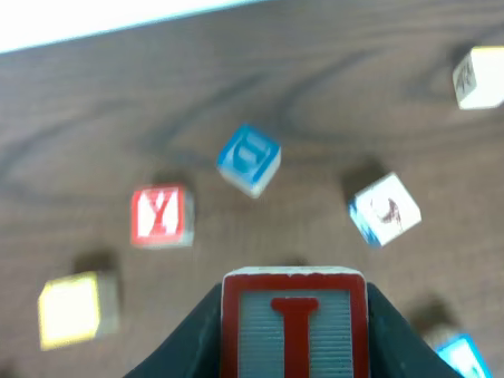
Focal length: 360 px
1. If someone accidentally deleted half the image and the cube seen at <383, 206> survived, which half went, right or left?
left
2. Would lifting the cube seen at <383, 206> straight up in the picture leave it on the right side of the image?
yes
